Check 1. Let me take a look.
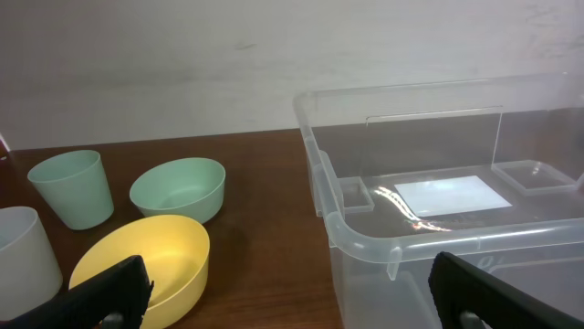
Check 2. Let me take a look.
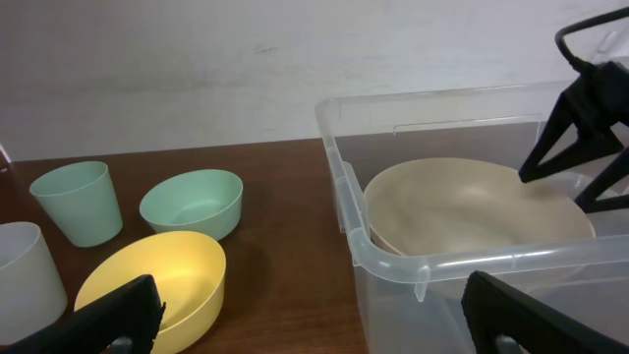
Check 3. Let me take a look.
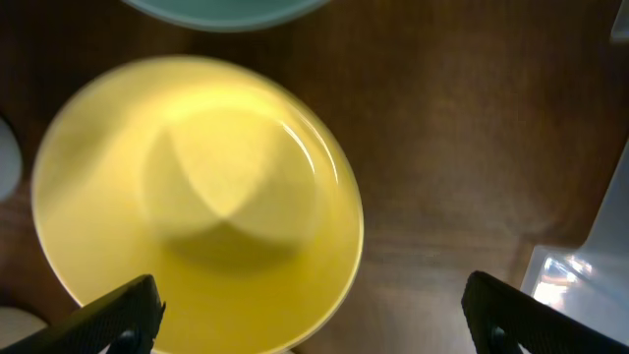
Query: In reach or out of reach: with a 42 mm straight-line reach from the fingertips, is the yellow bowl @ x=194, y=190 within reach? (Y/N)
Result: N.
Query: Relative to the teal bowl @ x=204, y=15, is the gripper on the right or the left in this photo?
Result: Right.
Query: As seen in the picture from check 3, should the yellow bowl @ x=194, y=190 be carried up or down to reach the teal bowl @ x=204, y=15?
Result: Up.
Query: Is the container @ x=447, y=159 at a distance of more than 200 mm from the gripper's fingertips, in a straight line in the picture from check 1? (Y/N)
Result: Y.
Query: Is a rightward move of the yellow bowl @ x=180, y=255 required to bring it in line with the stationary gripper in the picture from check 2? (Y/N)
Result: Y.
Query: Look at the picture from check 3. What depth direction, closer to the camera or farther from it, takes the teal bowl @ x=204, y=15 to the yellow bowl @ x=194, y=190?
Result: Farther.
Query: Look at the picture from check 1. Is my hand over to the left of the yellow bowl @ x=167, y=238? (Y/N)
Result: N.
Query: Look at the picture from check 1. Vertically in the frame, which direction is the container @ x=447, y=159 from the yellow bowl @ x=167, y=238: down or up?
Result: Up.
